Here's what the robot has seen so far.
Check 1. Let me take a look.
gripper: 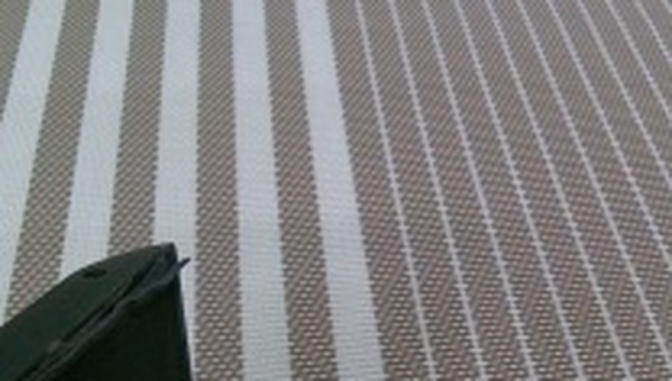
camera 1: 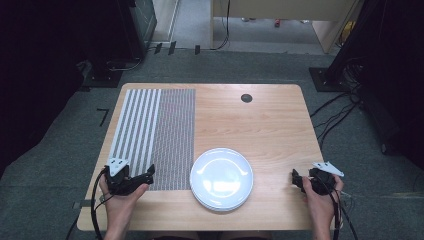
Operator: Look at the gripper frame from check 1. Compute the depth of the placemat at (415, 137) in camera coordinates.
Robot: 22.6 cm
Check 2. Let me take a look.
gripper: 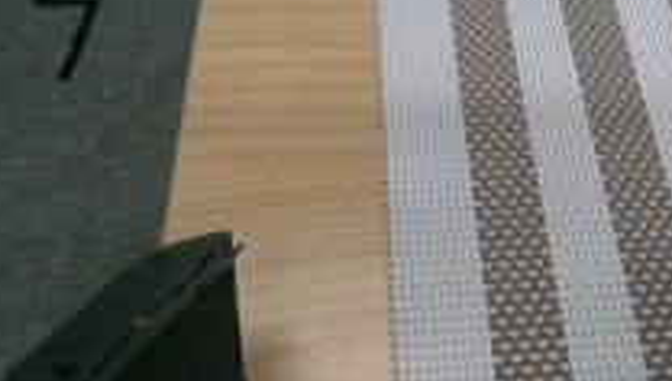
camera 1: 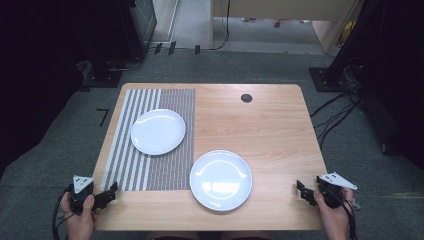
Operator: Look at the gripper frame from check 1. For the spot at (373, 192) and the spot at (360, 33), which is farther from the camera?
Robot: the spot at (360, 33)
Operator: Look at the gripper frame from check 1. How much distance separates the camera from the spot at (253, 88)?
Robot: 24.0 cm
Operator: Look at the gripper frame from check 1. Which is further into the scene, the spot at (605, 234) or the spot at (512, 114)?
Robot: the spot at (512, 114)
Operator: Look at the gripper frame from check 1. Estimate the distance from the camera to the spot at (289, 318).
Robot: 18.4 cm
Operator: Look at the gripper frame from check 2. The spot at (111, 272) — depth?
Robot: 86.0 cm
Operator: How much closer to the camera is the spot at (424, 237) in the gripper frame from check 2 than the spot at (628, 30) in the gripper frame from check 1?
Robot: 15.1 cm
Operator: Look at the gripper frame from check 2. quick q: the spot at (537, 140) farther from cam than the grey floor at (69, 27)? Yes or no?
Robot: no
